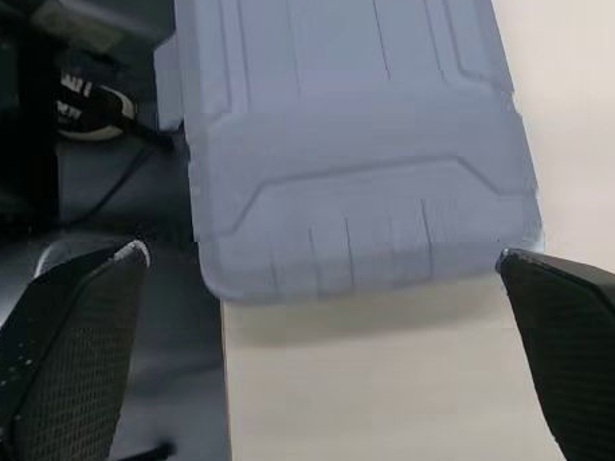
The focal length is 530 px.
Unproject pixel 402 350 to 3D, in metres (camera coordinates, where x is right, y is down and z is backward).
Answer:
(0.035, 0.044, -0.197)

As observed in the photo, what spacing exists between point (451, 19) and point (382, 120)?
0.044m

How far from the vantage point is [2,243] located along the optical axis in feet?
0.976

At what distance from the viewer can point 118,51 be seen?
0.380 meters

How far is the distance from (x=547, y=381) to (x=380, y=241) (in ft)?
0.285

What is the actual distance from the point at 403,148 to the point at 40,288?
128mm

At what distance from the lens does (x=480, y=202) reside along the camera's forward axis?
0.555ft

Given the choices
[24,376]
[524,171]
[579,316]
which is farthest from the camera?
[524,171]

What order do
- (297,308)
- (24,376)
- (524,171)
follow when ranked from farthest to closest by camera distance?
(297,308) → (524,171) → (24,376)

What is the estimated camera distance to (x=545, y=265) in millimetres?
87

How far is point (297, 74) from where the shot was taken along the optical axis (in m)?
0.179

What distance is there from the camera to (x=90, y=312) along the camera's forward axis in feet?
0.234

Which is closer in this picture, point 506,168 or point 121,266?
point 121,266

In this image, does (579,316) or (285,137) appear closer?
(579,316)

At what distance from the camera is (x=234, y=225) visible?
17.4cm

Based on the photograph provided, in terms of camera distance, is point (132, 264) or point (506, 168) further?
point (506, 168)

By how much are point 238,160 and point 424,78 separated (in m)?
0.069

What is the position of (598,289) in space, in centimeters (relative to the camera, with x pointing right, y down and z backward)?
(4.1, 0.8, -7.4)

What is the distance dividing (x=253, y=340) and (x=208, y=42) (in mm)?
113

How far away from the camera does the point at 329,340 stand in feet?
0.662

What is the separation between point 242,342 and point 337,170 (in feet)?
0.262

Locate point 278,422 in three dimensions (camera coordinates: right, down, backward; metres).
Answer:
(-0.011, 0.073, -0.201)

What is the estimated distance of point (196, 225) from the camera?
0.581 ft
